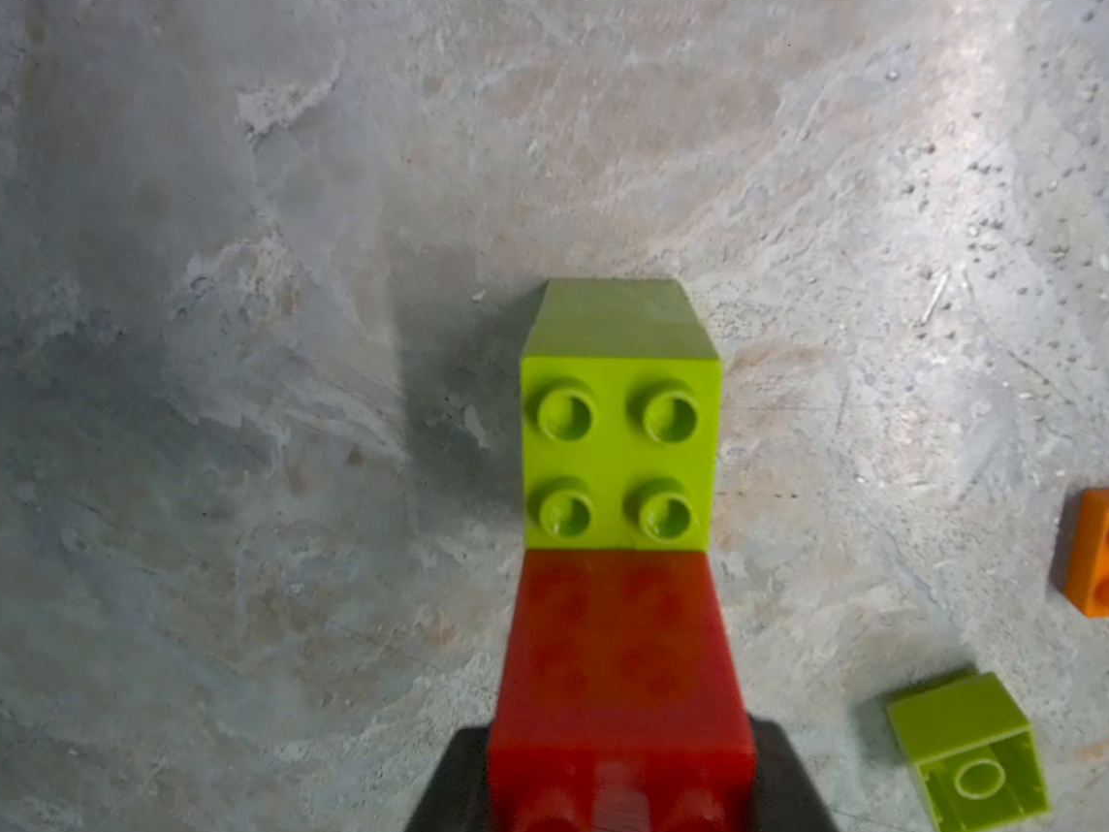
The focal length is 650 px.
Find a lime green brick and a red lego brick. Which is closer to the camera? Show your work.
Lime green brick: pixel (962, 726), depth: about 17.9 cm
Red lego brick: pixel (618, 747), depth: about 7.8 cm
Compare the depths: 7.8 < 17.9
Answer: red lego brick
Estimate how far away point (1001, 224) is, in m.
0.15
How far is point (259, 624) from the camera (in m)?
0.19
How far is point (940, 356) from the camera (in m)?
0.16
